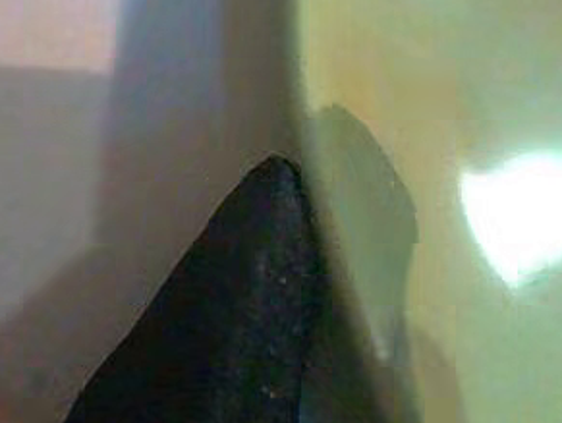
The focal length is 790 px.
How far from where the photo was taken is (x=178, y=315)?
7.4 centimetres

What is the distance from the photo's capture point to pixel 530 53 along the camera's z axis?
6.66 inches

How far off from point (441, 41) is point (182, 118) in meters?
0.06

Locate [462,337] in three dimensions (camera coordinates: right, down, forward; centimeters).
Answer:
(2.8, 1.9, 11.8)

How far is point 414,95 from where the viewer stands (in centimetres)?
13.8

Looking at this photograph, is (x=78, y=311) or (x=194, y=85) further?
(x=194, y=85)

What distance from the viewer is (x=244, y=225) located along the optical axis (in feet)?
0.28

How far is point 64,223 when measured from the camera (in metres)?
0.10

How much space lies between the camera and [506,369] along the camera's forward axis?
0.394 feet

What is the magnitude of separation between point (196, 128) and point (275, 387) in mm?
45

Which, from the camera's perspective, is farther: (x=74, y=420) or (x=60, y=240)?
(x=60, y=240)

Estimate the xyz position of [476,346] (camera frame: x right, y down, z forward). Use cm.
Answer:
(3.0, 2.1, 11.9)

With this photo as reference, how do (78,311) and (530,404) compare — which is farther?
(530,404)

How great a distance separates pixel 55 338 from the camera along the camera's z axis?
8.9 centimetres

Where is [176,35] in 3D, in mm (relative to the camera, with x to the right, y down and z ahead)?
(-15, -25, 115)

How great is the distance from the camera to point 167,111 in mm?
108

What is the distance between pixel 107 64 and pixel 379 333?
0.167 feet

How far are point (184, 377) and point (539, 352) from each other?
3.11 inches

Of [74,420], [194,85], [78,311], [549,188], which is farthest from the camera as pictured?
[549,188]

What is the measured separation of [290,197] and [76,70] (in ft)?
0.12

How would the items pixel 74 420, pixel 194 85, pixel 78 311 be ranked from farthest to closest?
1. pixel 194 85
2. pixel 78 311
3. pixel 74 420

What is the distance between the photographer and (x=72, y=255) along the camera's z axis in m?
0.09

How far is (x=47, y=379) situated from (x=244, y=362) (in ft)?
0.09
